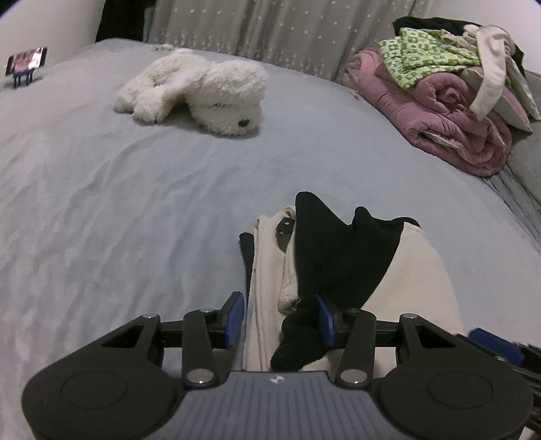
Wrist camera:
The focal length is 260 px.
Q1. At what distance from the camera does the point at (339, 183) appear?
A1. 36.3 cm

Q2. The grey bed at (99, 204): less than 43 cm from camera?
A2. yes

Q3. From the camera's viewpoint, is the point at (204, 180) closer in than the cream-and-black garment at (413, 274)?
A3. no

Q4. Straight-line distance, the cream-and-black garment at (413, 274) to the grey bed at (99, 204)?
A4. 28.2 cm

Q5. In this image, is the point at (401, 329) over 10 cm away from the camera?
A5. no

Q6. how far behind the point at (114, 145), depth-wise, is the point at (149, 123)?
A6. 6.1 cm

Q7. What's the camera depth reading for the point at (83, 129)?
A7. 30.4 cm

